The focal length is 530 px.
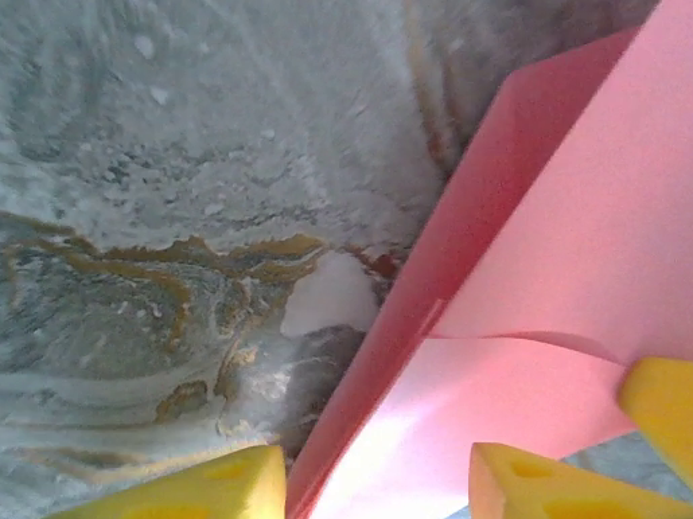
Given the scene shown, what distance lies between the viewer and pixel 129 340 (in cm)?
9.0

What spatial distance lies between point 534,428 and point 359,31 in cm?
9.8

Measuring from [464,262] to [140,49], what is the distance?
0.216 ft

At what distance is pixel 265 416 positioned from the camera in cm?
10.7

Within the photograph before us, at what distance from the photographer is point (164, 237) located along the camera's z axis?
0.287ft

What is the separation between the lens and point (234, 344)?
0.099 metres

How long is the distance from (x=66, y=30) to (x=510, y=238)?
8.0cm

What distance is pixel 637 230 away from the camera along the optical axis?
114 millimetres

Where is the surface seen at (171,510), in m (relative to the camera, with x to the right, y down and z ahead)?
(-0.023, 0.034, 0.070)

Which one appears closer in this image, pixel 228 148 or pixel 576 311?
pixel 228 148

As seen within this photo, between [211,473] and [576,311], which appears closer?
[211,473]

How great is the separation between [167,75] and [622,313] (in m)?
0.107

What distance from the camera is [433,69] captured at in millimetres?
98

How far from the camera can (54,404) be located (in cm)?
8.8

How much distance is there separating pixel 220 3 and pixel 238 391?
68mm

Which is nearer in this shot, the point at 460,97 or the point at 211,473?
the point at 211,473

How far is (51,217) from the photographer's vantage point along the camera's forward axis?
80mm

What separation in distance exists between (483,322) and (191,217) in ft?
0.196

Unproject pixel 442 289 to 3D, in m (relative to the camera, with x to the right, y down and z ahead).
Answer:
(0.019, 0.006, 0.103)

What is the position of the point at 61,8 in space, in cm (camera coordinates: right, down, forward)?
(-3.8, -3.4, 7.2)

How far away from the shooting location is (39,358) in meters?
0.085
